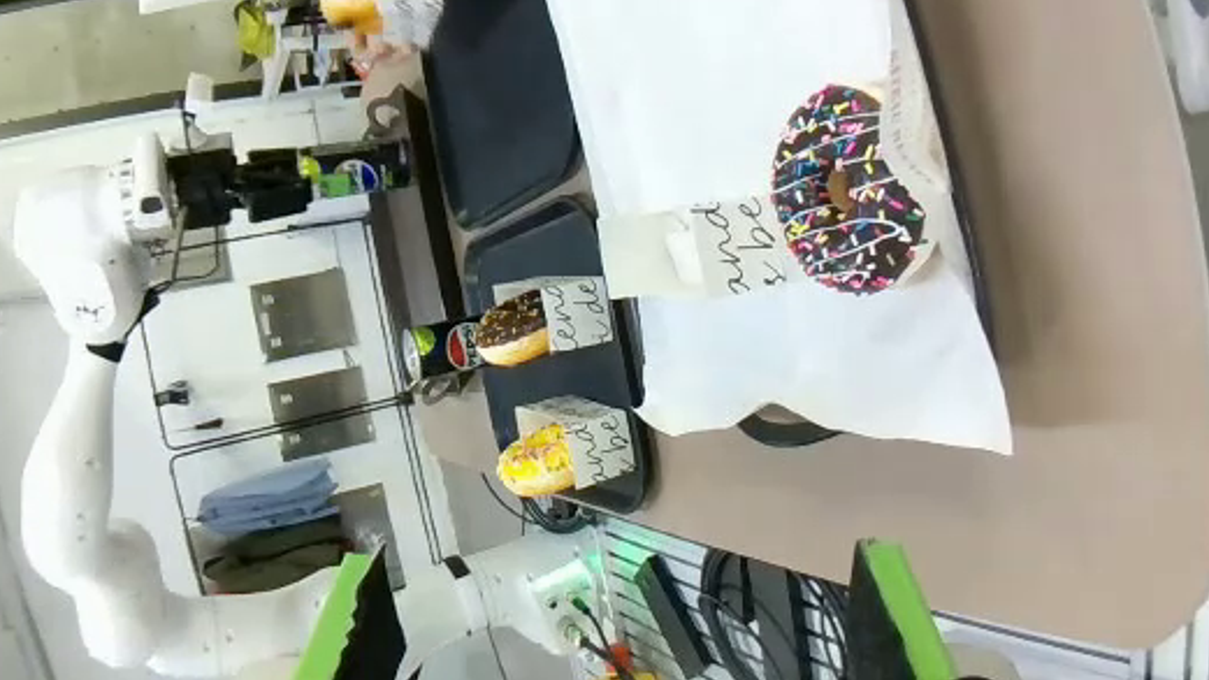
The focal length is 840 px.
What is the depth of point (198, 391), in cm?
352.5
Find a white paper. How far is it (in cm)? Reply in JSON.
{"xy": [599, 430], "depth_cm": 64.7}
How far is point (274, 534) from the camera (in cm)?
371.2
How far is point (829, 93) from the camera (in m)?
0.339
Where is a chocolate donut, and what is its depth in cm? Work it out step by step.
Location: (857, 237)
Opposite edges: (804, 104), (880, 289)
Apparent size = √((880 - 804)² + (289 - 104)²) = 200 px
True size ≈ 8.6 cm
Depth = focal length · true size / apparent size = 840 · 8.6 / 200 = 36.1 cm
